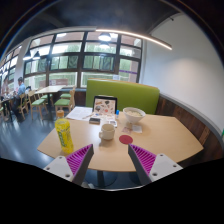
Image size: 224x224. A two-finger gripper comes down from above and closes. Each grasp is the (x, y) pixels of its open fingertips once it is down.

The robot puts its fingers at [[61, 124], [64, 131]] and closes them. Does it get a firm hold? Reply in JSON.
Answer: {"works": false, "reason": "finger_hits_object"}

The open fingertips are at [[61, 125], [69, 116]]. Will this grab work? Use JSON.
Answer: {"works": false, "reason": "slips"}

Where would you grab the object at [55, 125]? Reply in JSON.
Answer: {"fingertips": [[55, 119], [66, 116]]}

